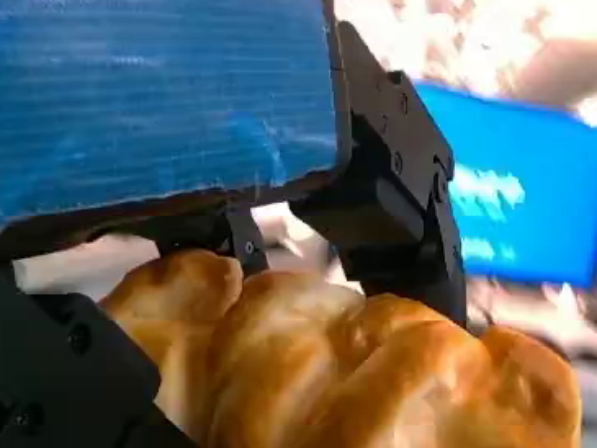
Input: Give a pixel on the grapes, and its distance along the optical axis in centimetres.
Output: Not in this picture
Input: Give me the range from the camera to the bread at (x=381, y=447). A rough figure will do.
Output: About 9 centimeters
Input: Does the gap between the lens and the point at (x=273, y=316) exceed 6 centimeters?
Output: Yes
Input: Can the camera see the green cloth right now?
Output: No
